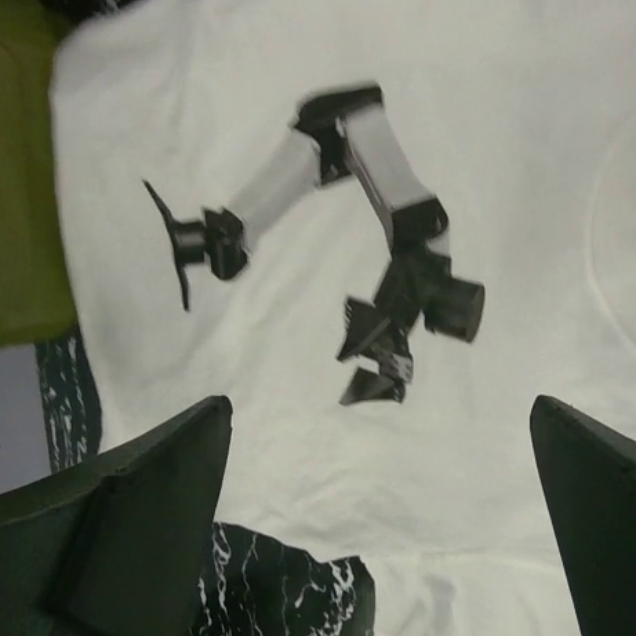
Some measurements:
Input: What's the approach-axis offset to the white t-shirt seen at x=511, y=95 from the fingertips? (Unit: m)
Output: 0.202 metres.
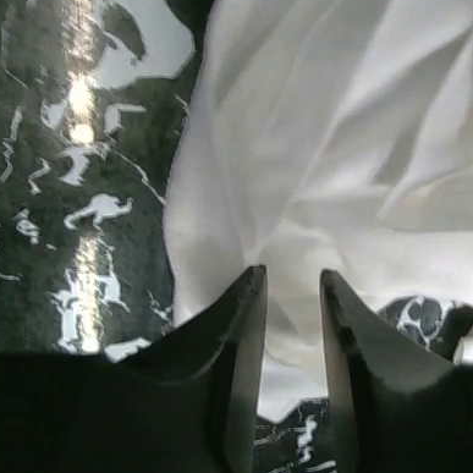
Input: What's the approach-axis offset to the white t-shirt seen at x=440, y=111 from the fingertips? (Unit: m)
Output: 0.031 metres.
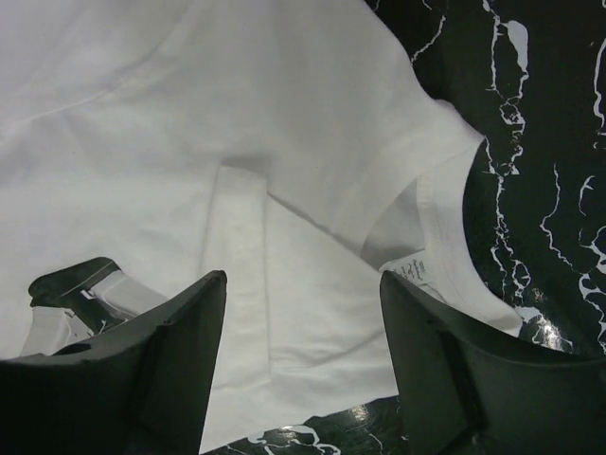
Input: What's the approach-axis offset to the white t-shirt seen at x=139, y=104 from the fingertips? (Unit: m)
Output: 0.102 metres.
